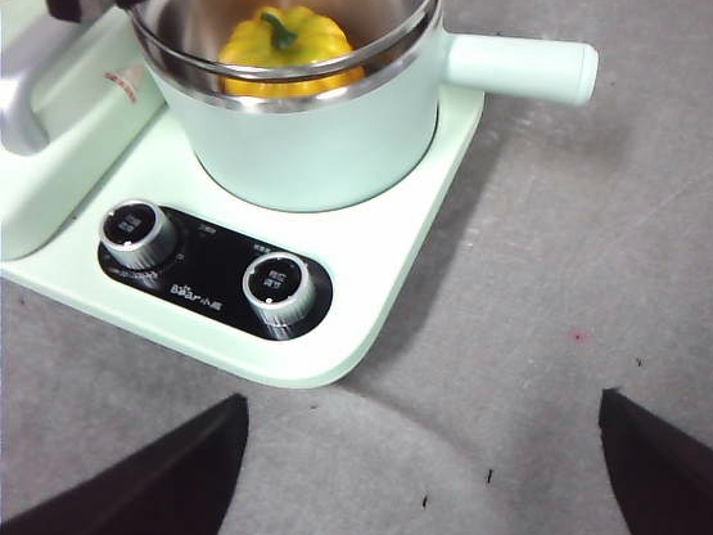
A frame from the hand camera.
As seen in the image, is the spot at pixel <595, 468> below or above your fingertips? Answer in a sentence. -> The spot at pixel <595, 468> appears below the fingertips in the image.
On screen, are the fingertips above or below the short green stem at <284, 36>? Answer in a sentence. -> In the 2D image, the fingertips are below the short green stem at <284, 36>.
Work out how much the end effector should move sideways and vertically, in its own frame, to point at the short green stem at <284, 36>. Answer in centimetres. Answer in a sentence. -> In the gripper's frame, pointing the fingers straight at the short green stem at <284, 36> calls for a shift of 7.6 cm to the left and 7.7 cm up.
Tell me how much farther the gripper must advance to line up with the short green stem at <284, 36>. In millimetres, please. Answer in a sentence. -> The gripper's remaining advance to be level with the short green stem at <284, 36> is 243 mm.
